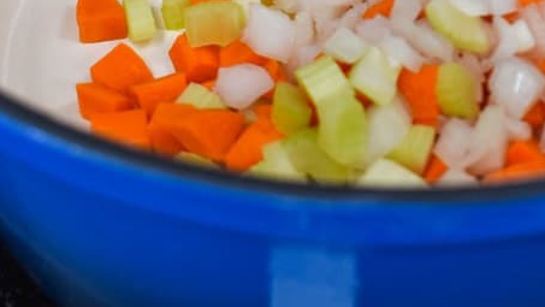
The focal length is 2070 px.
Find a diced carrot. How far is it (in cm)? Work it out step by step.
Location: (199, 128)
Endpoints: (152, 114), (235, 137)
Span in pixels = √((235 − 152)² + (137 − 114)²) = 86 px
Physical span ≈ 1.6 cm
Depth = focal length × physical span / span in pixels = 2070 × 1.6 / 86 = 38.5 cm
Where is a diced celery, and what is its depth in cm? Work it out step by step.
Location: (335, 112)
Endpoints: (317, 60), (356, 166)
Span in pixels = √((356 − 317)² + (166 − 60)²) = 113 px
Physical span ≈ 2.1 cm
Depth = focal length × physical span / span in pixels = 2070 × 2.1 / 113 = 38.5 cm
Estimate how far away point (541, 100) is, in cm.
38.5
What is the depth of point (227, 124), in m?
0.39
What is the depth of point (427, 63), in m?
0.39
